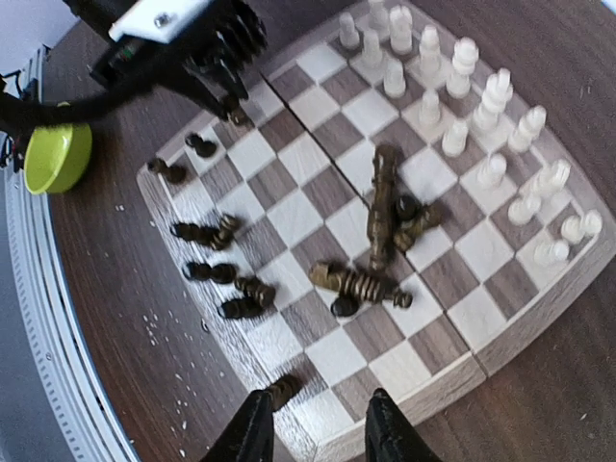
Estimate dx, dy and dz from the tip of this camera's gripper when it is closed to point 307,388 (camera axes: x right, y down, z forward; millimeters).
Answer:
(-5, 52, 108)

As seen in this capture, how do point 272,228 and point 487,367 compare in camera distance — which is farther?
point 272,228

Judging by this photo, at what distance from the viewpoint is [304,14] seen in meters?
0.281

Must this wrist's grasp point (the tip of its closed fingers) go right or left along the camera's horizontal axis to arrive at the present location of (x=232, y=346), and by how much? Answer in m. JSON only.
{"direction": "left", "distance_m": 0.059}

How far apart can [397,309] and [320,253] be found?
0.061 meters

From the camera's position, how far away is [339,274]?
192 millimetres

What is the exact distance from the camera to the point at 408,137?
21.0cm

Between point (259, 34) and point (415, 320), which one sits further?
point (415, 320)

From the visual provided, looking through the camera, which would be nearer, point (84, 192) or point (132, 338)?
point (132, 338)

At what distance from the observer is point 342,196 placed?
0.215 meters

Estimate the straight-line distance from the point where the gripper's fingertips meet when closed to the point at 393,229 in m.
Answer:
0.122

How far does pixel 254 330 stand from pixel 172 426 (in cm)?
14.7

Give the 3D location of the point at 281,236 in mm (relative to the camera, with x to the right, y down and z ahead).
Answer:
(-21, 5, 221)

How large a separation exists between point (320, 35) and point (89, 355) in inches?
15.46

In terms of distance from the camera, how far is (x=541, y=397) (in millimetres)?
179

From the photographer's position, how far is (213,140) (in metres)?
0.248

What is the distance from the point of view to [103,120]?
330 millimetres

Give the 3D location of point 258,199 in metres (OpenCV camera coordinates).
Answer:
(-0.038, -0.020, 0.230)

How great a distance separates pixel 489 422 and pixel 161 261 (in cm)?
30.1

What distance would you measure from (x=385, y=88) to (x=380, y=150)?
0.054m

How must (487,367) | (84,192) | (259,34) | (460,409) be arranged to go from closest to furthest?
(259,34) < (487,367) < (460,409) < (84,192)

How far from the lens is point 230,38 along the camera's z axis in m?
0.113

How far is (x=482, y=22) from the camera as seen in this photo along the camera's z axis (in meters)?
0.235

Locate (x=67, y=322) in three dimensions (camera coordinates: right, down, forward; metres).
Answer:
(-0.285, 0.110, 0.296)

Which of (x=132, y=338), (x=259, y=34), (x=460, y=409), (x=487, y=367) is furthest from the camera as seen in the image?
(x=132, y=338)

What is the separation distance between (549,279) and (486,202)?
67 millimetres

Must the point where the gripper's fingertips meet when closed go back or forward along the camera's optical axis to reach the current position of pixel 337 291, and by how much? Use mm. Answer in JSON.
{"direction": "forward", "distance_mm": 100}
